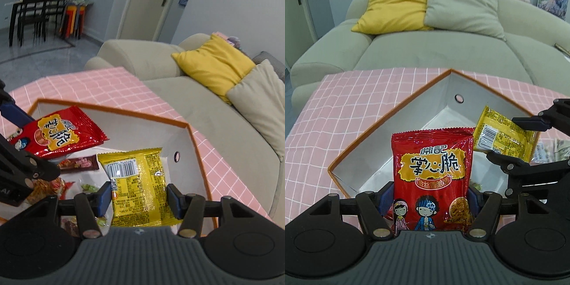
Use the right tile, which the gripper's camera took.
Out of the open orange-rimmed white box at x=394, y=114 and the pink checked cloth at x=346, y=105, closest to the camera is the open orange-rimmed white box.
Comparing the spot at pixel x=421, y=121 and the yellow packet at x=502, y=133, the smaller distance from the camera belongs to the yellow packet at x=502, y=133.
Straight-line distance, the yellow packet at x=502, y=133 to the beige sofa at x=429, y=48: 545 mm.
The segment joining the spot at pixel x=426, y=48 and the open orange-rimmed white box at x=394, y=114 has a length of 463 mm.
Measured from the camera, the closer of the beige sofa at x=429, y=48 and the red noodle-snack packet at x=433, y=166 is the red noodle-snack packet.
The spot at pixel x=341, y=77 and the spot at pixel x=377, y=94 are 201 mm apart.
